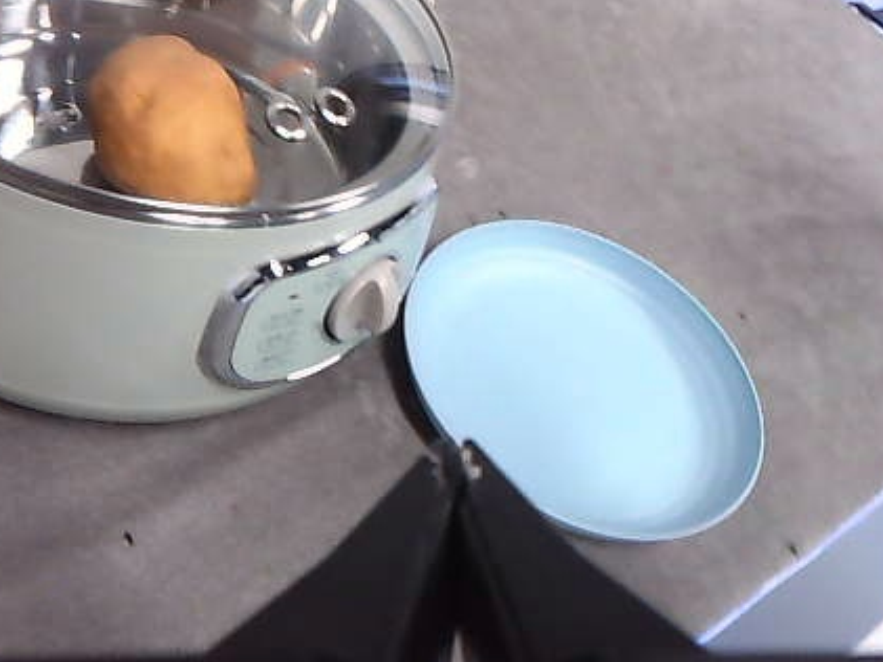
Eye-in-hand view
- gripper translation to the orange-brown potato at (166, 105) (mm; positive means right and down and forward): (-114, -4, +265)
- Euclidean distance to the light-blue plate at (561, 352) from fingertips (mm): 375
